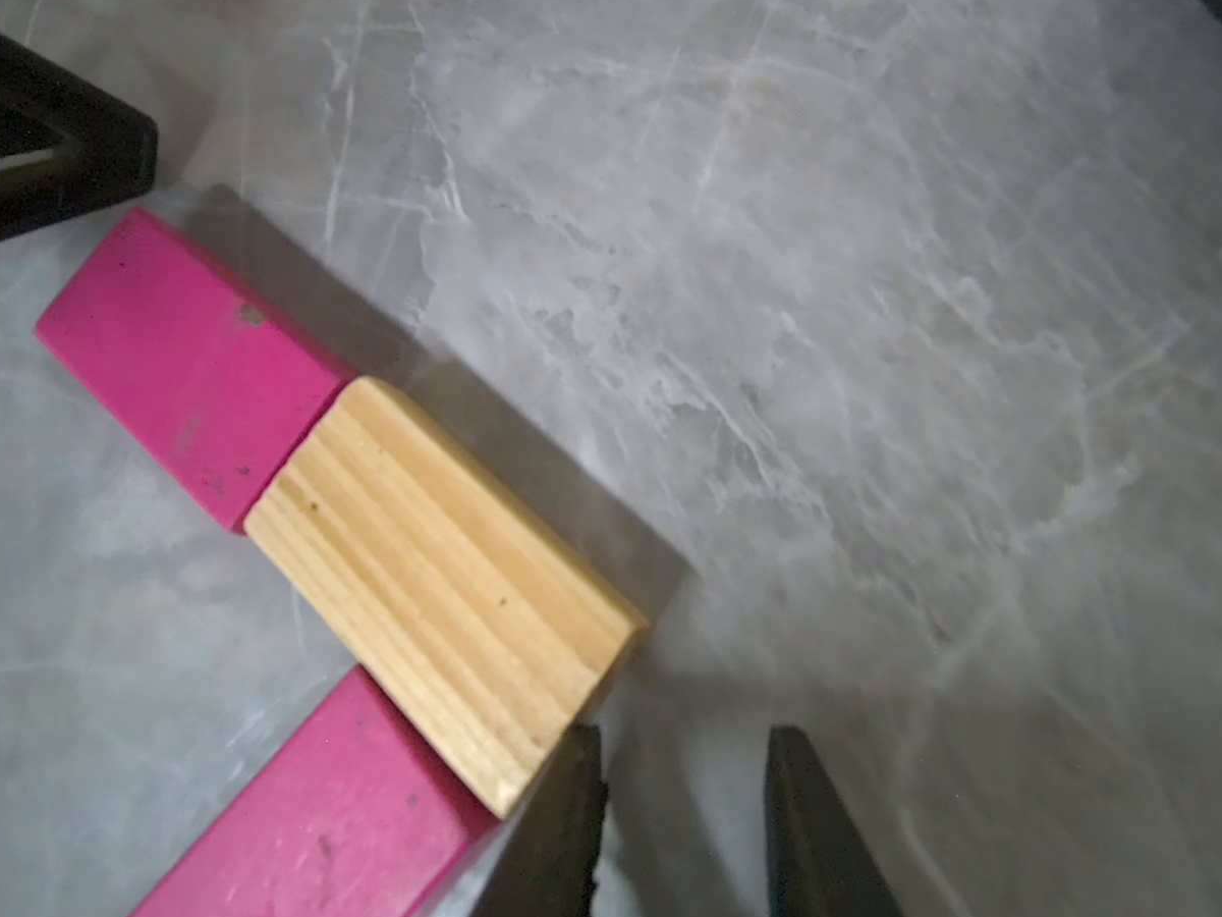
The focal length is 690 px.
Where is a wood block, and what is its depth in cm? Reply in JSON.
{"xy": [468, 609], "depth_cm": 9.9}
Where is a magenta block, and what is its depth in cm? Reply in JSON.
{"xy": [210, 375], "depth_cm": 11.6}
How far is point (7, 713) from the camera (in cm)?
12.2
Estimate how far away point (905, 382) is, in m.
0.111
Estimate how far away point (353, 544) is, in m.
0.104
